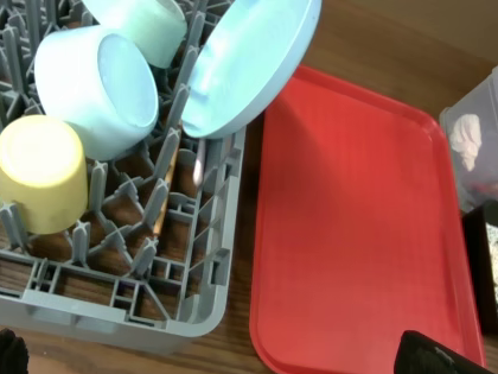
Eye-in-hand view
| fingertip approach offset of the red tray at 362,271 | 30.7 centimeters |
| left or right from the gripper to the red tray at 362,271 | Right |
